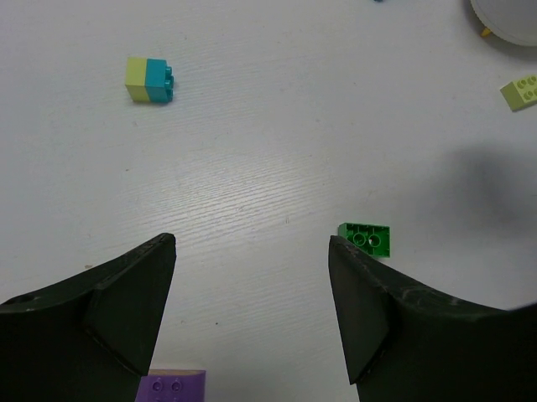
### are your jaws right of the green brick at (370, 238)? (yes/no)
No

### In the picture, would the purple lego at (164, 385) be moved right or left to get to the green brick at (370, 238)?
Right

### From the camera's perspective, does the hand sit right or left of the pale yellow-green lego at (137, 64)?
Right

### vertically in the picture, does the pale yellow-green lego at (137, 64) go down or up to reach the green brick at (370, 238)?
Down

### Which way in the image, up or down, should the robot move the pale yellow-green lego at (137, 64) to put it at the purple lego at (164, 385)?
Down

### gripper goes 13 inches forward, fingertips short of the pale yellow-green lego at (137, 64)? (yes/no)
No

